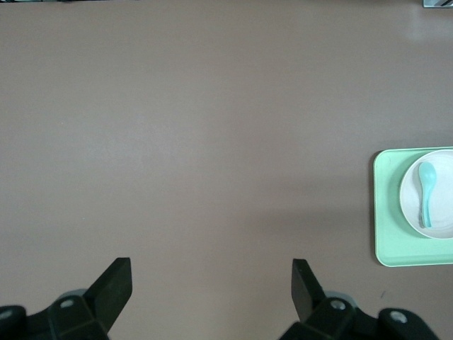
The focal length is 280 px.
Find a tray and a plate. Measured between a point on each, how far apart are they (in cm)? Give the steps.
Tray: pixel (401, 247), depth ≈ 62.1 cm
Plate: pixel (441, 212), depth ≈ 61.1 cm
Gap across the image ≈ 11.7 cm
Depth gap = 62.1 − 61.1 = 1.0 cm
Total distance = √(gap across the image² + depth gap²) = √(11.7² + 1.0²) = 11.7 cm
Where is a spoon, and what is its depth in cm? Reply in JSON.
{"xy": [427, 171], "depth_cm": 60.3}
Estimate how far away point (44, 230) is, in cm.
61.0
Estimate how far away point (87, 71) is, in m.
0.591
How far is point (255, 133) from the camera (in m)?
0.603
